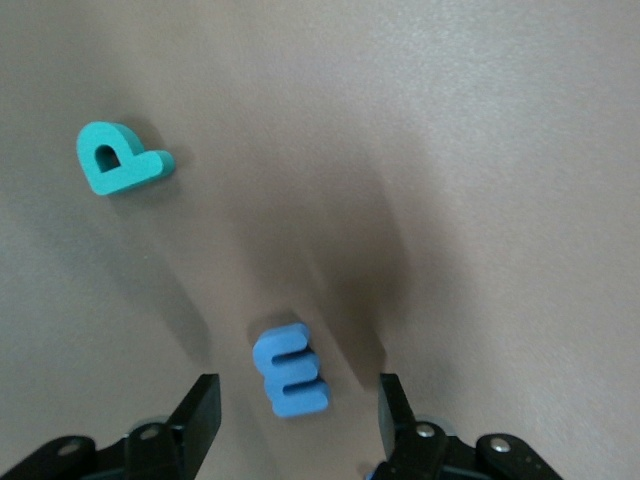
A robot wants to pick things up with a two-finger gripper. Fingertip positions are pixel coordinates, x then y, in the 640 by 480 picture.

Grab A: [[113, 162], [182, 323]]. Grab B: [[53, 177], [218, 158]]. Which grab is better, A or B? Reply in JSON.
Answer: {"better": "B", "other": "finger_hits_object"}

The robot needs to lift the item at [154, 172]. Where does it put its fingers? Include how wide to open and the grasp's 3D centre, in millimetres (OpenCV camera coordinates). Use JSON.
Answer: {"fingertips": [[112, 88], [145, 215]], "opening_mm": 47, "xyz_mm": [-73, -34, 145]}

